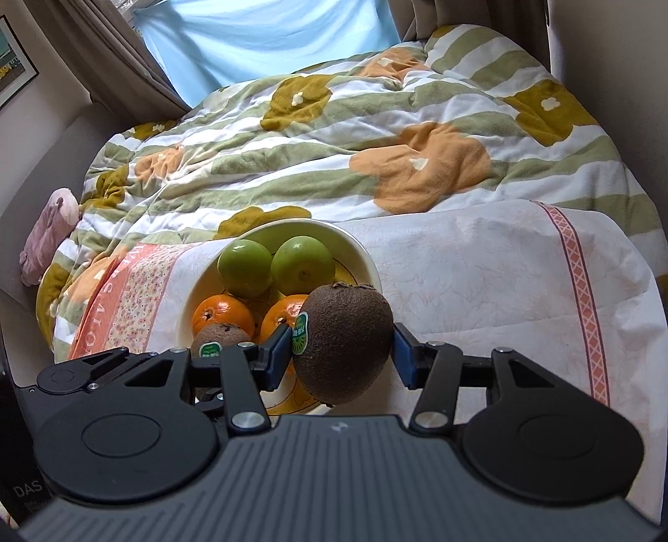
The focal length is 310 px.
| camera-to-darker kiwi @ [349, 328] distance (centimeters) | 12 |
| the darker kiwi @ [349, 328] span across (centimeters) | 4 |
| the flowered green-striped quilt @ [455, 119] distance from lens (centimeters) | 60 |
